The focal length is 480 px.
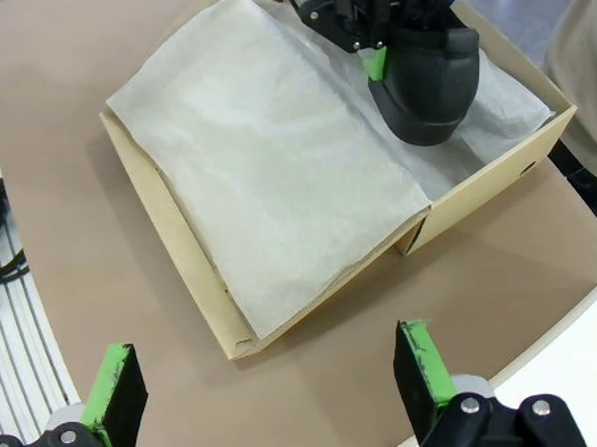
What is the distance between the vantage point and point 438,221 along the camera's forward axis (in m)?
0.438

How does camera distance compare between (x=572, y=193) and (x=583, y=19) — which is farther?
(x=583, y=19)

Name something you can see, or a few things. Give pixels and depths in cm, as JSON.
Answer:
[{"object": "box", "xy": [183, 245], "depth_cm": 47.3}, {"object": "shoe", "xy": [426, 78], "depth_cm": 31.3}]

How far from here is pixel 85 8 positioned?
0.672 meters

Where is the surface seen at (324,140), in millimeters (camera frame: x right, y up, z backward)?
(24, 75, -428)

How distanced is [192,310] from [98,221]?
157 millimetres

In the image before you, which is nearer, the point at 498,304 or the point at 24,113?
the point at 498,304

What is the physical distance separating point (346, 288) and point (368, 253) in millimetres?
97

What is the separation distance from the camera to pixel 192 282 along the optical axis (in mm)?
445

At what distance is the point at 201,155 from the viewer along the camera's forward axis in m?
0.503

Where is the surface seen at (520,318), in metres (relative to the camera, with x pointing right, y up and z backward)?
(0.232, -0.099, -0.456)

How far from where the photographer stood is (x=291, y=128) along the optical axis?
44.6cm

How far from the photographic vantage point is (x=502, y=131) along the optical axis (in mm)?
466

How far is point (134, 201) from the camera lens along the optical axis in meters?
0.524

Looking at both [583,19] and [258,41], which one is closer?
[258,41]

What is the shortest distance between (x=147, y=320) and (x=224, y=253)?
10.7 cm

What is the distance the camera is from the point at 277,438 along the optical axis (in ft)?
1.374

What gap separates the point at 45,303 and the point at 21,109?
0.302 metres
